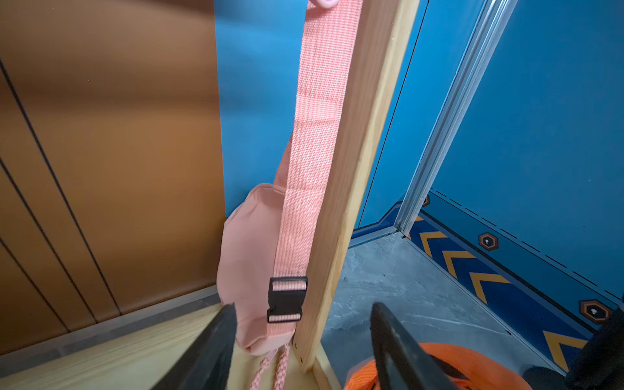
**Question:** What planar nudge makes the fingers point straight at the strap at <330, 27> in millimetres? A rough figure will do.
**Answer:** right: 17 mm / up: 114 mm

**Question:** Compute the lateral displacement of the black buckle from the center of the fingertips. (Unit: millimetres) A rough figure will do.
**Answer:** left: 23 mm

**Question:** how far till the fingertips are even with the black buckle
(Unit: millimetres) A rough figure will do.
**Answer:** 105 mm

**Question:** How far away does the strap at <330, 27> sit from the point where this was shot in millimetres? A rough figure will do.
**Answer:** 150 mm

